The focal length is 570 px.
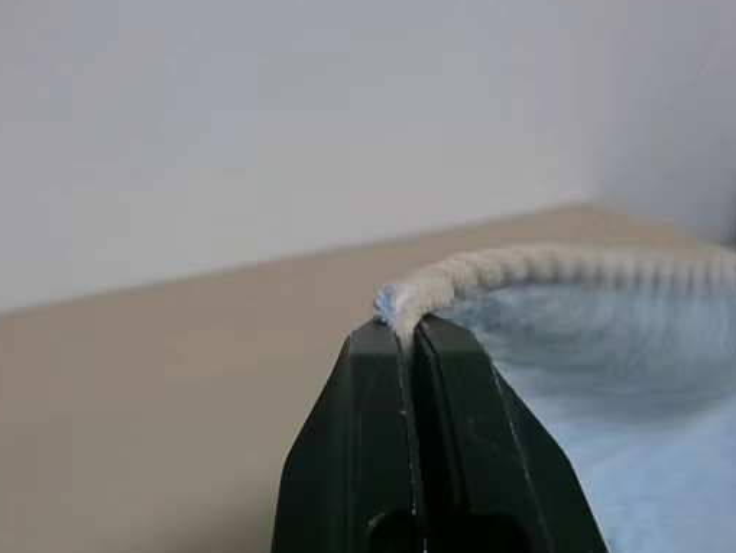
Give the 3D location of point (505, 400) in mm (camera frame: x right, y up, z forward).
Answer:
(17, -16, 72)

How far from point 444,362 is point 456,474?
0.057ft

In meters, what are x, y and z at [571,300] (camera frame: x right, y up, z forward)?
(0.038, -0.004, 0.107)

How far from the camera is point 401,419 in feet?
0.218

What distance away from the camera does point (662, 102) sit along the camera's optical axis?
819 millimetres

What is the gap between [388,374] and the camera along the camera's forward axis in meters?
0.073

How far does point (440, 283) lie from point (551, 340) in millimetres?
30

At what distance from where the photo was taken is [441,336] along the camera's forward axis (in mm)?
84

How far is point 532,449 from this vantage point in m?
0.066

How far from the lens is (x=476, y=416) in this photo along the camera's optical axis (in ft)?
0.223

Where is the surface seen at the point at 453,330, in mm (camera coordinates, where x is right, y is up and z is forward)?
(13, -8, 87)

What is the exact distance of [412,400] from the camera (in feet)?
0.263

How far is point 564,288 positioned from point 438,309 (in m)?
0.027

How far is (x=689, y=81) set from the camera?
2.698 ft

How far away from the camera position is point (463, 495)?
2.34 inches
